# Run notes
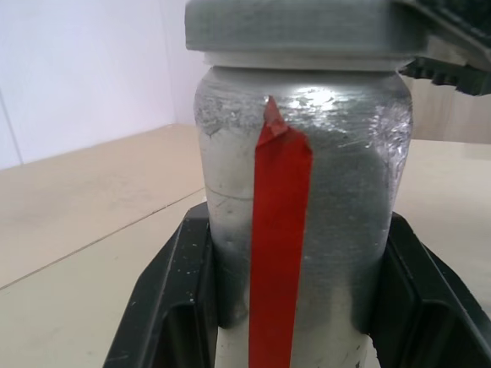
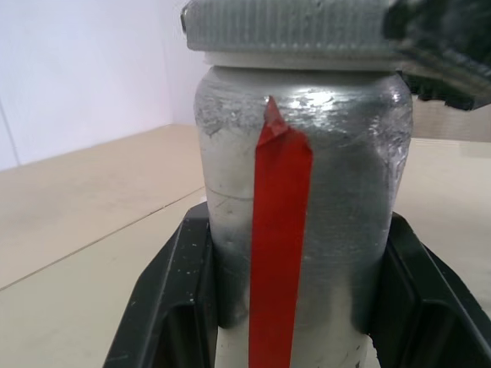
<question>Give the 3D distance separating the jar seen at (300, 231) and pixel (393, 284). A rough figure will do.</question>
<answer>2 cm</answer>
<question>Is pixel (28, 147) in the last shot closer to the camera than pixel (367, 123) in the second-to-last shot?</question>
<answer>no</answer>
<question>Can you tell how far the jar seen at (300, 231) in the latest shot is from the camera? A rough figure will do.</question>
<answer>6 cm</answer>
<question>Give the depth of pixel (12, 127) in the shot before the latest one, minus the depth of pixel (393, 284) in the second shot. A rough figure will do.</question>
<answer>52 cm</answer>
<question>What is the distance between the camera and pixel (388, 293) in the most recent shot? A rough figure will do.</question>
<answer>7 cm</answer>
